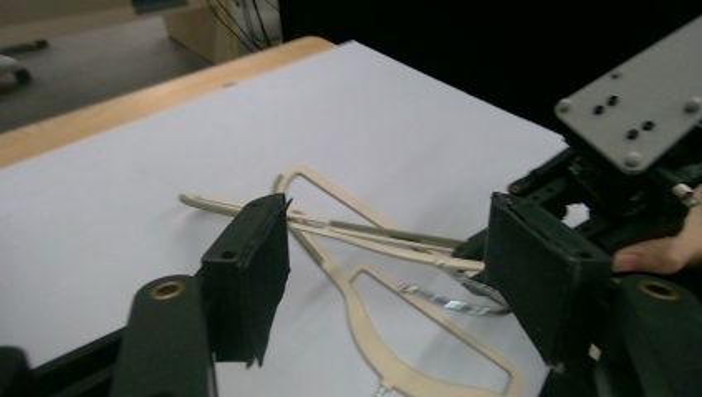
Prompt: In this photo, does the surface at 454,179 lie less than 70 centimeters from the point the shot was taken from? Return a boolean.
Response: true

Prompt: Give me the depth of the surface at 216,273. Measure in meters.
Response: About 0.071 meters from the camera.

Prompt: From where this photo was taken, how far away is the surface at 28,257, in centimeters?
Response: The depth is 29.4 centimeters.

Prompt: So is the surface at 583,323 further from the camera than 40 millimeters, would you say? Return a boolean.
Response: true

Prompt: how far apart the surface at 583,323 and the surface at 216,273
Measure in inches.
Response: My estimate is 2.9 inches.

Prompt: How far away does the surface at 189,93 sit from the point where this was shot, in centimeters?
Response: Approximately 52.3 centimeters.

